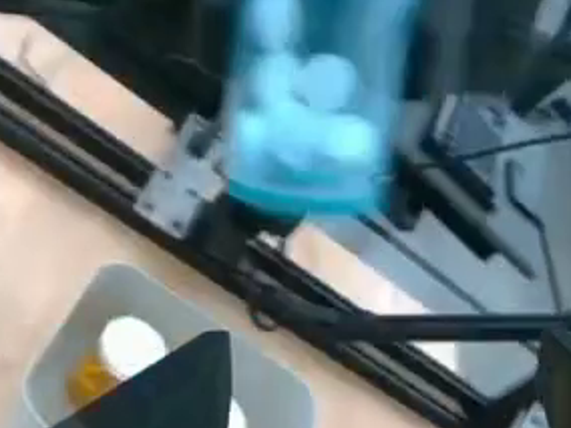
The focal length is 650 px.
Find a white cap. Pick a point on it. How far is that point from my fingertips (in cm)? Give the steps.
Where the fingertips would meet: at (390, 362), depth ≈ 11.0 cm
White cap: at (131, 344), depth ≈ 43.5 cm
Ahead = object depth - fingertip depth = 43.5 - 11.0 = 32.5 cm
Right of the fingertips ≈ -14.3 cm
Down from the fingertips ≈ 4.5 cm
Total distance = √(ahead² + right² + down²) = √(32.5² + (-14.3)² + 4.5²) = 35.8 cm
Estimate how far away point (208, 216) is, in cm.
62.5
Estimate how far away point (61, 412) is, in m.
0.440
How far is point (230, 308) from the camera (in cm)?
61.6
